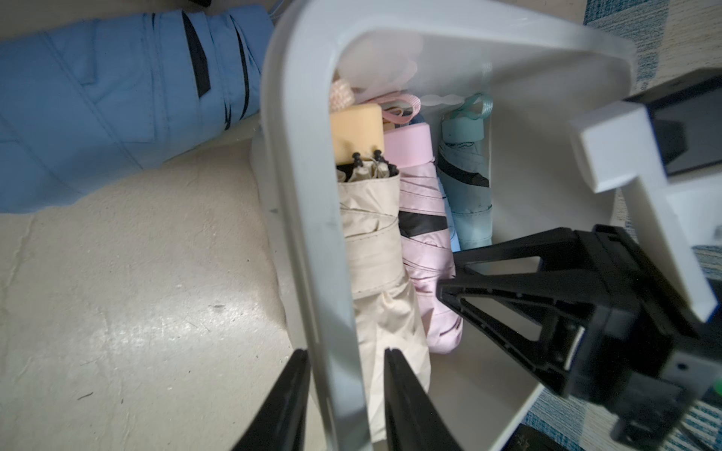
Point (x=231, y=52) appears at a camera distance of 5.5 in.
Point (x=231, y=52) lies at a distance from point (x=411, y=217) of about 5.3 in.
Point (x=76, y=32) has a depth from the camera of 4.1 in.
Point (x=411, y=217) sits 6.2 in from the camera.
The z-distance from the camera to point (x=205, y=149) is 6.6 in.
The distance from the camera to point (x=64, y=141) is 4.2 in.
The scene depth at point (x=589, y=354) is 4.7 in.
Going straight from point (x=64, y=141) to point (x=76, y=32) covers 1.7 in.
